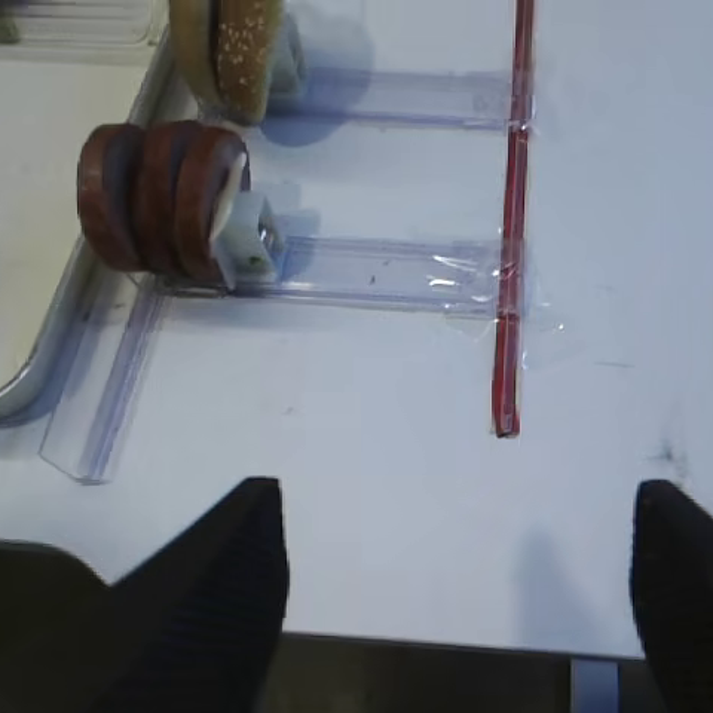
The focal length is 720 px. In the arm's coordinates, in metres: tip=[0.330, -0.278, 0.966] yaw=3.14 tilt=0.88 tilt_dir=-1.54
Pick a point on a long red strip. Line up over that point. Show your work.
Long red strip: pixel (511, 223)
Where the gripper would land: (475, 645)
Error right in the image ≈ 0.020 m
Error up in the image ≈ 0.193 m
Image right, in the arm's axes = (cos(yaw), sin(yaw)) = (cos(3.14), sin(3.14)) = (-1.000, 0.002)
Image up, in the arm's axes = (-sin(yaw), cos(yaw)) = (-0.002, -1.000)
Move = error right × image right + error up × image up = 0.020 × (-1.000, 0.002) + 0.193 × (-0.002, -1.000) = (-0.020, -0.193) m
New position = tip + move = (0.330, -0.278) + (-0.020, -0.193) = (0.310, -0.471) m
Length of the move = √((-0.020)² + (-0.193)²) = 0.194 m
Lined up already (within 0.02 m)? 0.194 ≥ 0.02, so no
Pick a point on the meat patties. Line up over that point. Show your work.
Meat patties: pixel (159, 202)
Where the gripper would land: (475, 645)
Error right in the image ≈ -0.124 m
Error up in the image ≈ 0.159 m
Image right, in the arm's axes = (cos(yaw), sin(yaw)) = (cos(3.14), sin(3.14)) = (-1.000, 0.002)
Image up, in the arm's axes = (-sin(yaw), cos(yaw)) = (-0.002, -1.000)
Move = error right × image right + error up × image up = -0.124 × (-1.000, 0.002) + 0.159 × (-0.002, -1.000) = (0.124, -0.159) m
New position = tip + move = (0.330, -0.278) + (0.124, -0.159) = (0.454, -0.437) m
Length of the move = √(0.124² + (-0.159)²) = 0.202 m
Lined up already (within 0.02 m)? 0.202 ≥ 0.02, so no
